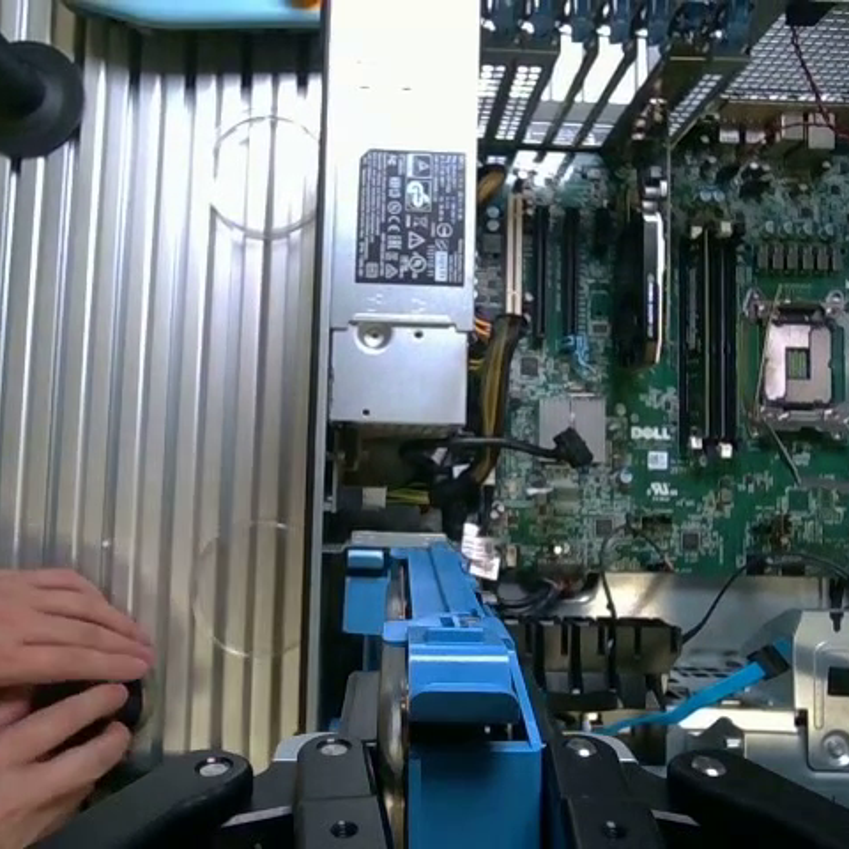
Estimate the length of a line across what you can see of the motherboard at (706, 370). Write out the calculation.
True span ≈ 29.9 cm
Endpoints: (706, 138), (706, 575)
Span in the image = 575 - 138 = 437 px
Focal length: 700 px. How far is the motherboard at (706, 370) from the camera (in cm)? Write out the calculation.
Depth = focal length × true span / span in the image = 700 × 29.9 / 437 = 47.9 cm
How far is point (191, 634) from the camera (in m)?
0.48
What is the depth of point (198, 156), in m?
0.50
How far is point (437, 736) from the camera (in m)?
0.11
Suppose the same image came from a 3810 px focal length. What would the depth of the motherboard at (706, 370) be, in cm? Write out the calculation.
Depth = focal length × true span / span in the image = 3810 × 29.9 / 437 = 260.7 cm
